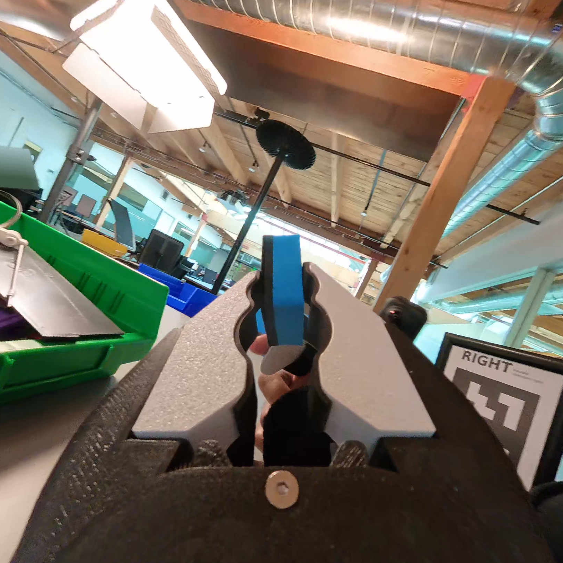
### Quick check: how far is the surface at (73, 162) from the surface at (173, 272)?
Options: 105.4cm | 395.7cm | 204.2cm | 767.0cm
204.2cm

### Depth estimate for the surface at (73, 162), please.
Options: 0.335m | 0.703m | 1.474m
0.703m

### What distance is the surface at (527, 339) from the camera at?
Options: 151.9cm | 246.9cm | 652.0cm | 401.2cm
401.2cm

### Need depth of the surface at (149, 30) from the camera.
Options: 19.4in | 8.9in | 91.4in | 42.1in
19.4in

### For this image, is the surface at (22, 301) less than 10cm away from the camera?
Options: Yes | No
No

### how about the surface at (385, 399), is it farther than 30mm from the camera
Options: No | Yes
Yes

